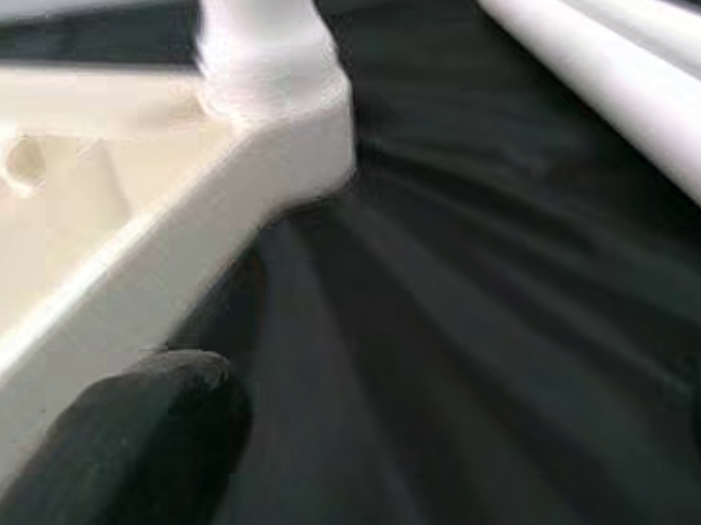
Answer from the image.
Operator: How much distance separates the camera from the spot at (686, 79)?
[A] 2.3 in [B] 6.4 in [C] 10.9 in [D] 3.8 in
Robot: [C]
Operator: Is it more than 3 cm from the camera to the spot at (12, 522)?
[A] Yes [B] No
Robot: [A]
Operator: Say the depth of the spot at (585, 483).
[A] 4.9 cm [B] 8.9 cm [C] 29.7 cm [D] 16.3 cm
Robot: [D]
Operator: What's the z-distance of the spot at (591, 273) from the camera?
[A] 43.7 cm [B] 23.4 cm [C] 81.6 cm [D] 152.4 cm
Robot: [B]
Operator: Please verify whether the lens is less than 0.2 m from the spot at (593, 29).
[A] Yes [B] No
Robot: [B]
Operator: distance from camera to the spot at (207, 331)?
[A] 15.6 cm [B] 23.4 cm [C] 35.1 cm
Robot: [B]
